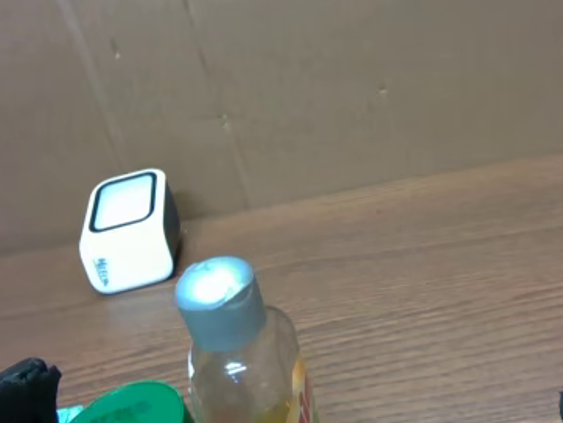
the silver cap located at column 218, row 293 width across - 2.8 cm.
